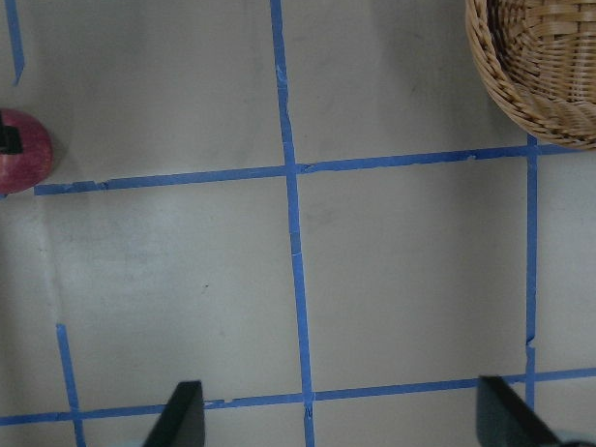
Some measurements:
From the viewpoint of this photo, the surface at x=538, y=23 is 40.4 cm away.
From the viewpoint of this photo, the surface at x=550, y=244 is 45.1 cm away.
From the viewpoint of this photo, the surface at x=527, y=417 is 11.6 cm away.
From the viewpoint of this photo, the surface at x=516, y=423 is 11.6 cm away.
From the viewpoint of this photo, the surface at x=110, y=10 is 41.3 cm away.
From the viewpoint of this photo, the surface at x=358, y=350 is 46.8 cm away.
